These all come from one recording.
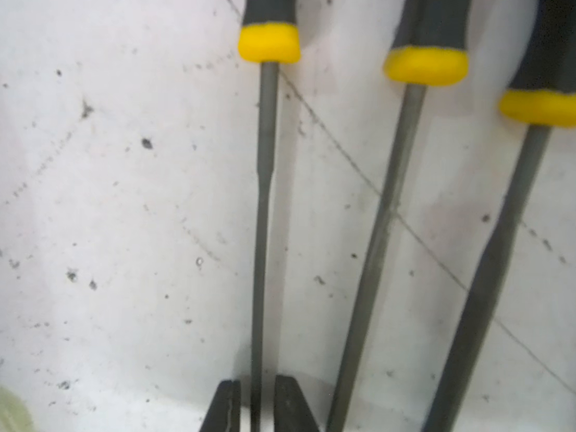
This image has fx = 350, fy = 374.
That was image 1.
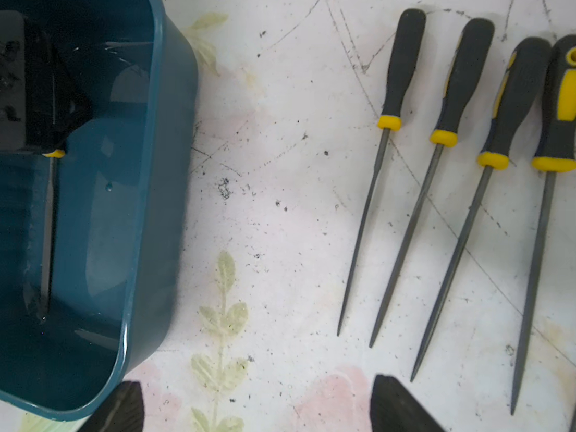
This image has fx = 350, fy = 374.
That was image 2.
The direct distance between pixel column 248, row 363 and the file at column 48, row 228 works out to 18.7 cm.
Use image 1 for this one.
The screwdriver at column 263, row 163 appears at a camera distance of 8.1 cm.
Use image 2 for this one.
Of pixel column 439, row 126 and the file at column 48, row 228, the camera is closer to pixel column 439, row 126.
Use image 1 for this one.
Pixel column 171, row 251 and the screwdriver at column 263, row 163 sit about 3.4 cm from each other.
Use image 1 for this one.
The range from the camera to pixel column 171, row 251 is 9.1 cm.
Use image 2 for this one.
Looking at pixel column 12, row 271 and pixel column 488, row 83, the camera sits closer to pixel column 488, row 83.
